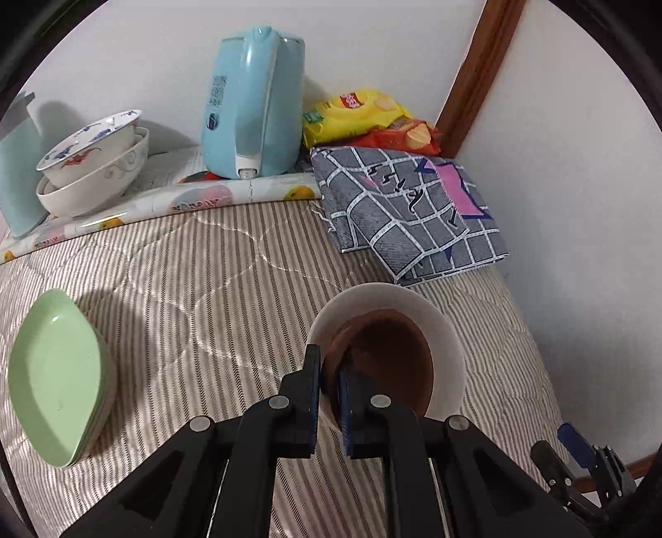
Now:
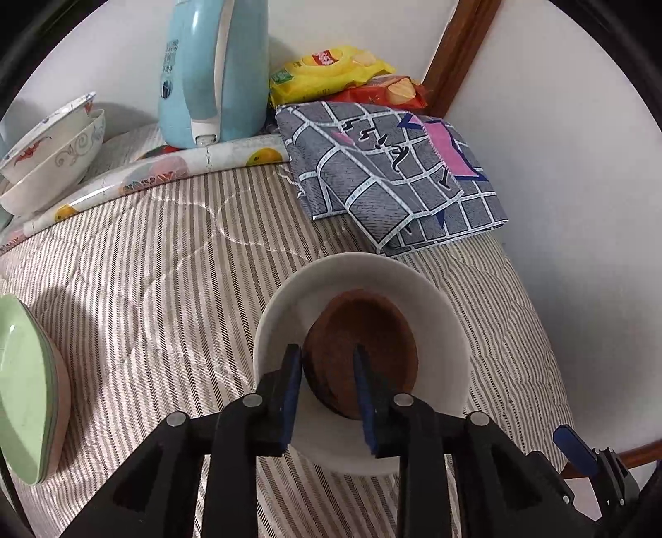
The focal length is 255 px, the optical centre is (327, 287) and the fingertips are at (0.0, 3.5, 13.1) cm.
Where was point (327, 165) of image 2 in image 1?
[356, 208]
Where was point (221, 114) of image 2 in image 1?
[263, 150]
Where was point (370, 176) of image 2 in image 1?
[391, 220]
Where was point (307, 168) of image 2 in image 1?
[338, 208]
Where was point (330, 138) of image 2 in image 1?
[359, 183]
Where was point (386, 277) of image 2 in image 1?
[402, 302]
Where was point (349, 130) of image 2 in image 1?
[373, 174]
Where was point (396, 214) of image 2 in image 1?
[411, 252]
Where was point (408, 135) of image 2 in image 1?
[423, 179]
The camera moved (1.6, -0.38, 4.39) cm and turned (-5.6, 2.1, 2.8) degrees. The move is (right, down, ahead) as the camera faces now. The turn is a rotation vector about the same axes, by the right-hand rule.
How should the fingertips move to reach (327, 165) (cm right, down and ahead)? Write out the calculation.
In image 1: (356, 208)
Lens distortion: too large to triangulate
Depth ≈ 19.3 cm
Right of the camera ≈ 0.0 cm
Down from the camera ≈ -10.1 cm
From the fingertips = (right, down, depth) - fingertips = (0.0, -10.1, 19.3) - (0.0, 3.5, 13.1) = (0.0, -13.6, 6.2) cm
Would the fingertips close on that exact spot? no
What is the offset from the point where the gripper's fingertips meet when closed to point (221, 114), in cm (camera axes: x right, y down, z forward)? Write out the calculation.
In image 1: (263, 150)
Lens distortion: too large to triangulate
Depth ≈ 20.7 cm
Right of the camera ≈ -11.1 cm
Down from the camera ≈ -18.4 cm
From the fingertips = (right, down, depth) - fingertips = (-11.1, -18.4, 20.7) - (0.0, 3.5, 13.1) = (-11.1, -21.9, 7.6) cm
Would the fingertips close on that exact spot? no
